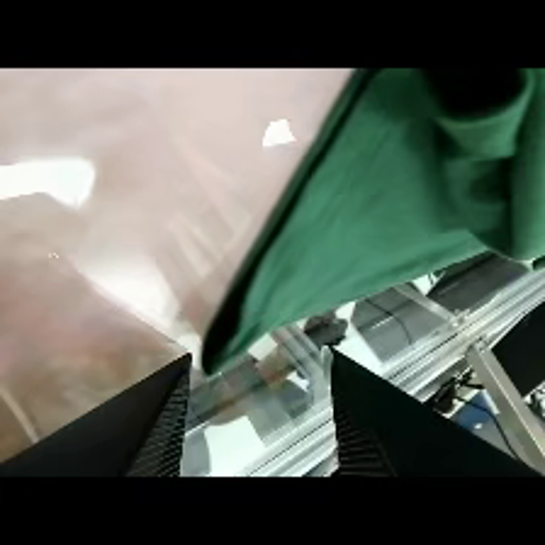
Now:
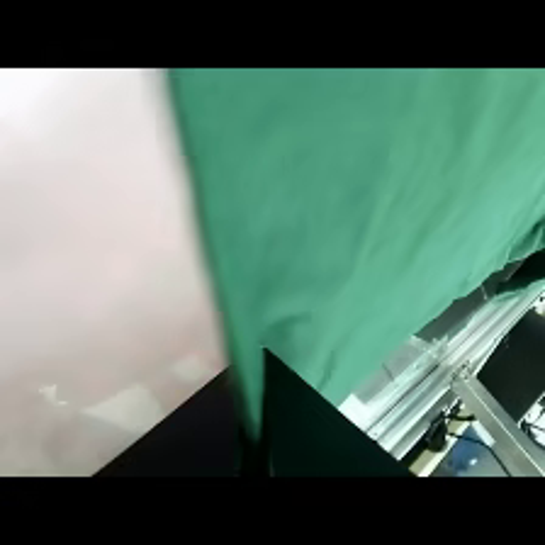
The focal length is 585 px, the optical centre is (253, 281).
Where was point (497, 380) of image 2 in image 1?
[511, 356]
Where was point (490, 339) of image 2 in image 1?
[510, 317]
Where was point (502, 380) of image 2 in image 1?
[516, 357]
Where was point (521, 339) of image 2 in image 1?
[541, 320]
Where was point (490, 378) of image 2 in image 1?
[504, 353]
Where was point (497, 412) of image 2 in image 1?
[505, 385]
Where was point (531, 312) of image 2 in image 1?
out of view
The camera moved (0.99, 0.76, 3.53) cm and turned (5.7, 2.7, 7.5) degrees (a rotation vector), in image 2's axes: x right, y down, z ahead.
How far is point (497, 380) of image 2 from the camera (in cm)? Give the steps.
Match in image 1: (511, 356)
Lens distortion: small
Corrected for the turn = (511, 356) rotated by (-5.7, -2.7, -7.5) degrees = (494, 381)
Disparity in x = 494 - 497 = -3 px, too small to triangulate
Depth ≈ 70.9 cm
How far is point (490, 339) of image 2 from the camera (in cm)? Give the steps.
Match in image 1: (510, 317)
Lens distortion: small
Corrected for the turn = (510, 317) rotated by (-5.7, -2.7, -7.5) degrees = (486, 343)
Disparity in x = 486 - 490 = -4 px, too small to triangulate
Depth ≈ 63.3 cm
